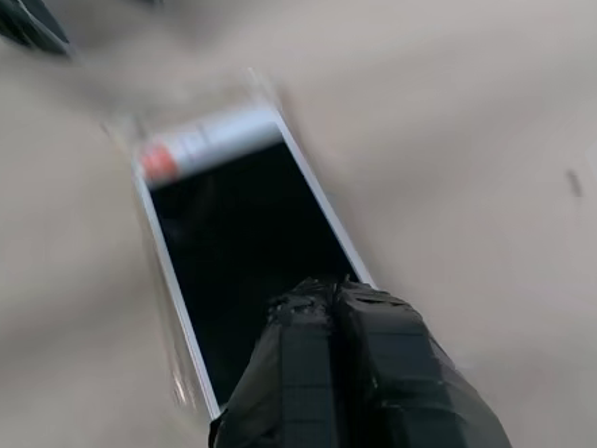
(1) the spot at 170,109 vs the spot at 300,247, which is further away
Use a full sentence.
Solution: Of the pair the spot at 170,109 and the spot at 300,247, the one farther out is the spot at 170,109.
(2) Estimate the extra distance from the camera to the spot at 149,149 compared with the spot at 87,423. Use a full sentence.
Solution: Relative to the spot at 87,423, the spot at 149,149 is further back by 48 millimetres.
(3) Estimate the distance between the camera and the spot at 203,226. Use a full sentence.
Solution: Looking through the camera, the spot at 203,226 is about 179 millimetres away.
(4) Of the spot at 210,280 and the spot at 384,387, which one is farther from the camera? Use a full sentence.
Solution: From the camera's viewpoint, the farther of the spot at 384,387 and the spot at 210,280 is the spot at 210,280.
